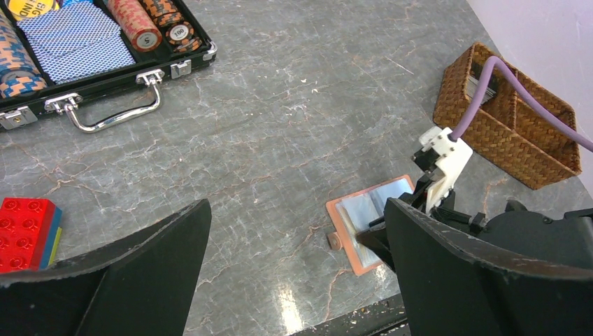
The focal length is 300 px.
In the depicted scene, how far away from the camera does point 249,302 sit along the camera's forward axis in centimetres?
33.6

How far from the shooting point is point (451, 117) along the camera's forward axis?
1.781 ft

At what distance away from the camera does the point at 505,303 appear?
63 millimetres

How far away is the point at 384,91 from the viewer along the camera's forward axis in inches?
22.00

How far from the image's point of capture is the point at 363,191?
1.456 feet

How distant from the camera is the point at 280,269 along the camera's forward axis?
0.362 metres

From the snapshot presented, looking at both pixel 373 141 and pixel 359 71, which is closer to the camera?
pixel 373 141

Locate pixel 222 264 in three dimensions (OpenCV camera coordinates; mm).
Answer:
(-89, 107, 343)

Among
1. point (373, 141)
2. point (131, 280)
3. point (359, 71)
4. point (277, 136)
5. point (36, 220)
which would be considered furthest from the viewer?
point (359, 71)

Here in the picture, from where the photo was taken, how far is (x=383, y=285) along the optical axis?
1.309 ft

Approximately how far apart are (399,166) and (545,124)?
331 mm

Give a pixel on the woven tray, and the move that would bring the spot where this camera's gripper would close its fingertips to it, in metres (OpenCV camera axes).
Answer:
(489, 136), offset (0.337, -0.076, 0.385)

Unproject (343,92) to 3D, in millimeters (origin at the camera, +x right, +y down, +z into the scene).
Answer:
(71, -132, 520)

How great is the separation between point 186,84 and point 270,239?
243 millimetres

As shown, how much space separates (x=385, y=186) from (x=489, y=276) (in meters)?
0.401

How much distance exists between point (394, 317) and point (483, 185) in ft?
1.004

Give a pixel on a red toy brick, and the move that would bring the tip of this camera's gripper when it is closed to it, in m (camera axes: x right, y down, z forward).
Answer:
(24, 224), offset (-0.237, 0.029, 0.110)

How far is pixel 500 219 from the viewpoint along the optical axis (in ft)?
0.693

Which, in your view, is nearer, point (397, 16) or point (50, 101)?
point (50, 101)
